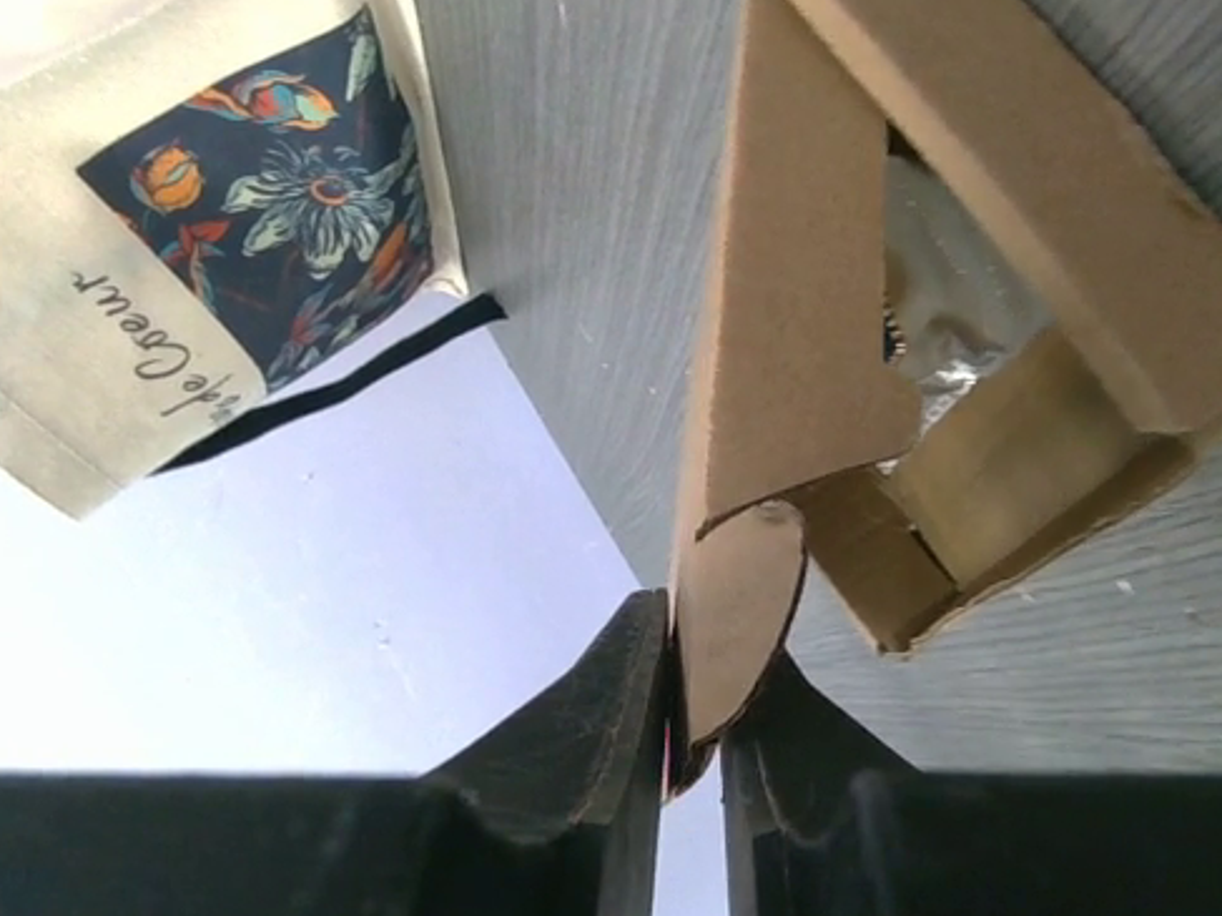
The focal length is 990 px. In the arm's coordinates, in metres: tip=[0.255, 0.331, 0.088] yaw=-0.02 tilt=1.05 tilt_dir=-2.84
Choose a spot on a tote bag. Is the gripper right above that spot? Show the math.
Tote bag: pixel (179, 232)
Where the gripper would land: (1032, 427)
Gap right in the image ≈ -0.306 m
Gap up in the image ≈ -0.184 m (measured parallel to the ground, though from here the point appears above the landing spot)
Image right, in the arm's axes = (cos(yaw), sin(yaw)) = (cos(-0.02), sin(-0.02)) = (1.000, -0.020)
Image up, in the arm's axes = (-sin(yaw), cos(yaw)) = (0.020, 1.000)
Move = gap right · image right + gap up · image up = -0.306 · (1.000, -0.020) + (-0.184) · (0.020, 1.000) = (-0.310, -0.178) m
Goal = tip + move = (0.255, 0.331) + (-0.310, -0.178) = (-0.055, 0.153) m
Length of the move = √((-0.310)² + (-0.178)²) = 0.357 m
Lined up (within 0.02 m)? 0.357 ≥ 0.02, so no
